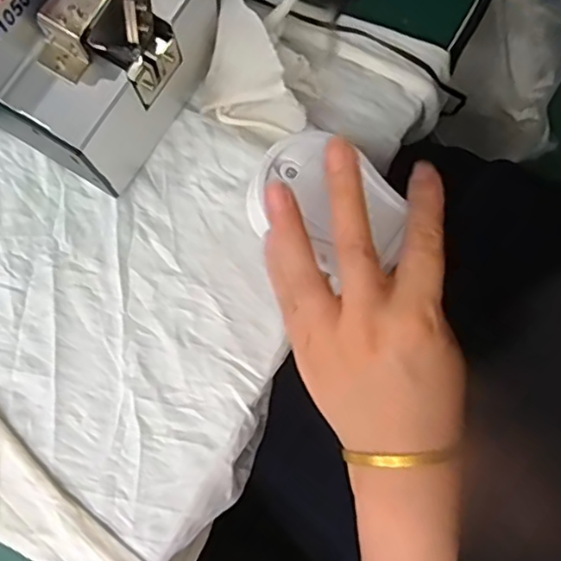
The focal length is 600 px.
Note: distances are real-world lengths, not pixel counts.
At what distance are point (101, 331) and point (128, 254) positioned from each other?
0.050 meters

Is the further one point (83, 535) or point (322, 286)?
point (83, 535)

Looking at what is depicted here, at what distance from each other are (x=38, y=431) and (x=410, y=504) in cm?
21.3

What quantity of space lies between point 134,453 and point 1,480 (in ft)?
0.250

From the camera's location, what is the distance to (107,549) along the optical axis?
13.24 inches

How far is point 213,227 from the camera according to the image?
373 millimetres

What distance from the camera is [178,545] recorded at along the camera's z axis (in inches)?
13.81

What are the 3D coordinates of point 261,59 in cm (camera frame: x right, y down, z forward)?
(-1.1, -13.0, 34.8)

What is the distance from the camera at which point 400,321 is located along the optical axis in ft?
0.940

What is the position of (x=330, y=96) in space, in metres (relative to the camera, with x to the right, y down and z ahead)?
(0.032, -0.118, 0.382)

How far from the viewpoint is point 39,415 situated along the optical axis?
354 millimetres

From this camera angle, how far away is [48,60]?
0.304 metres

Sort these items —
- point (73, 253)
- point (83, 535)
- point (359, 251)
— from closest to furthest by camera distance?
point (359, 251)
point (83, 535)
point (73, 253)

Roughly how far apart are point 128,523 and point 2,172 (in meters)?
0.231

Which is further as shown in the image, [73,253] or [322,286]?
[73,253]

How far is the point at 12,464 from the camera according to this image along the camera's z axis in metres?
0.341

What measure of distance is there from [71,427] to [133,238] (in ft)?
0.389

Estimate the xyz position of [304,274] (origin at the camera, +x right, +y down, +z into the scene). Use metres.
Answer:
(0.011, -0.003, 0.292)

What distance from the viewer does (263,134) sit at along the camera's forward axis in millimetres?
377

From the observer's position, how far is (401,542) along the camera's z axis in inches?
11.67

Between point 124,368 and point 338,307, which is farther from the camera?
point 124,368

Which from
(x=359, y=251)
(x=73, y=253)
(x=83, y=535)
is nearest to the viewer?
(x=359, y=251)

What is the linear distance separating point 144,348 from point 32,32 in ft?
0.608
